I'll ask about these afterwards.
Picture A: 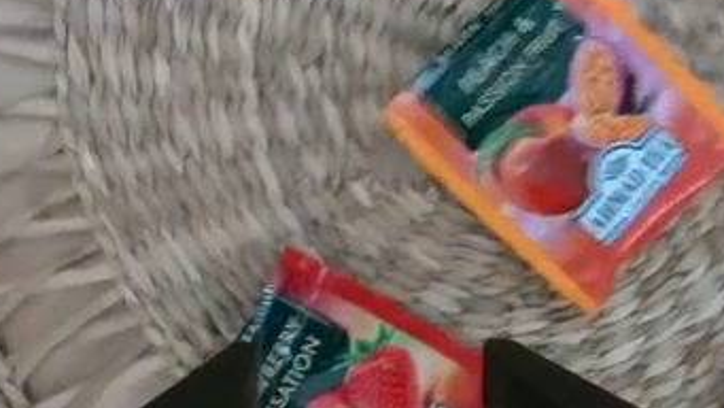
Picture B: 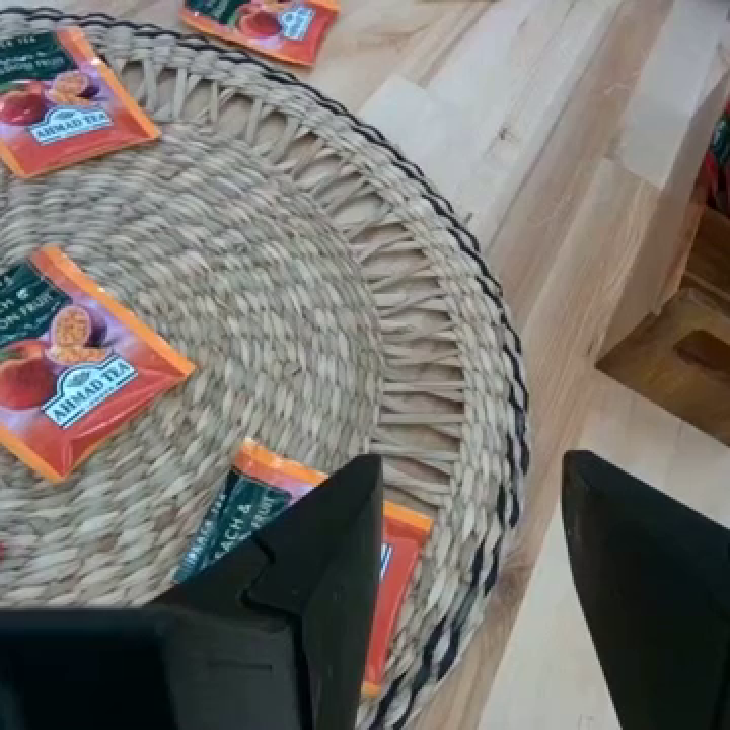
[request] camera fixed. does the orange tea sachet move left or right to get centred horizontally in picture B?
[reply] right
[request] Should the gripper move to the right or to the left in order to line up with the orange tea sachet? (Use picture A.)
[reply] right
